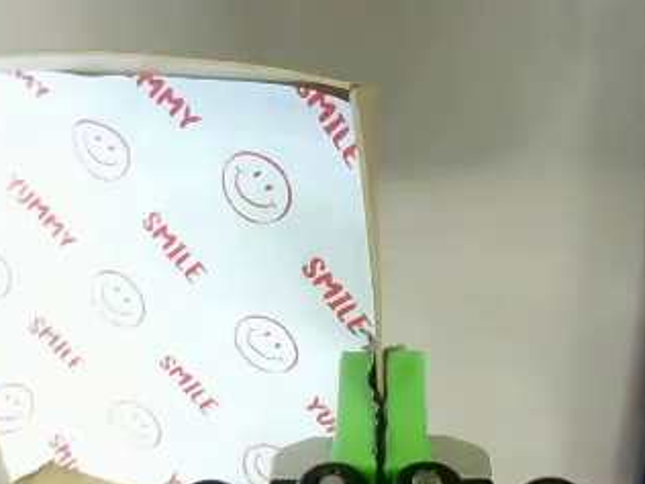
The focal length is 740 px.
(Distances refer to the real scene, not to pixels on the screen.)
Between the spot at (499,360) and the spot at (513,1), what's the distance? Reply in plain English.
The spot at (499,360) and the spot at (513,1) sit about 194 mm from each other.
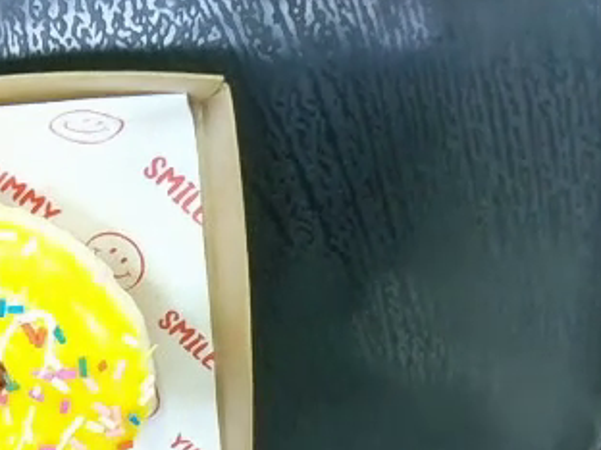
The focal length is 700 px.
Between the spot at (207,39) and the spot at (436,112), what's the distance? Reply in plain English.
The spot at (207,39) and the spot at (436,112) sit about 62 mm from each other.
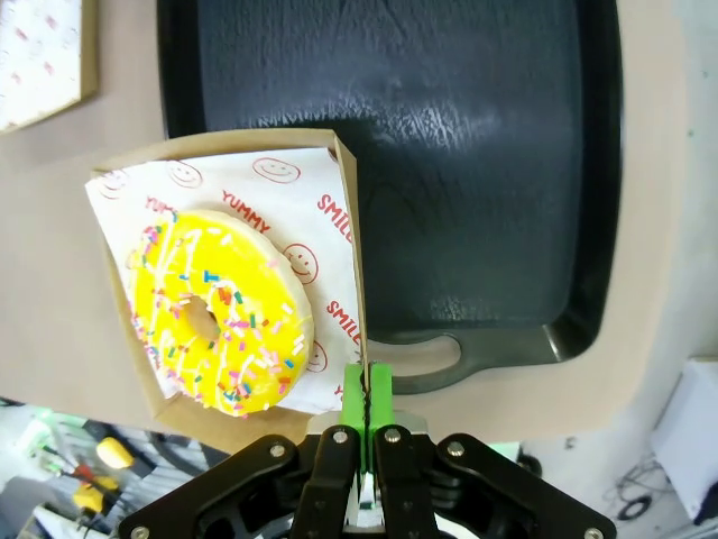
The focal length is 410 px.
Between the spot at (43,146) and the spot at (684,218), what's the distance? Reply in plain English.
The spot at (43,146) and the spot at (684,218) sit about 1606 mm from each other.
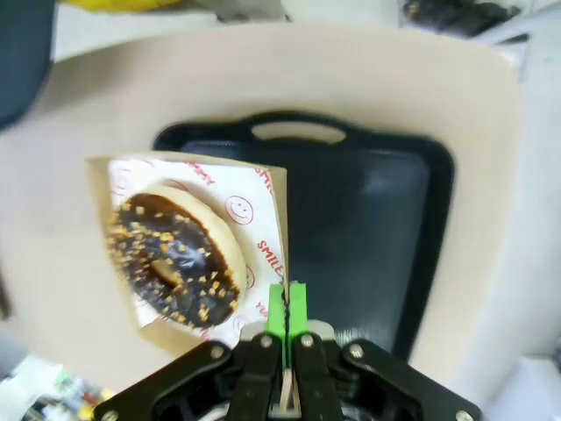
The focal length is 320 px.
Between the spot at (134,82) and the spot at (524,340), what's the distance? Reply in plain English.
The spot at (134,82) and the spot at (524,340) sit about 1918 mm from each other.
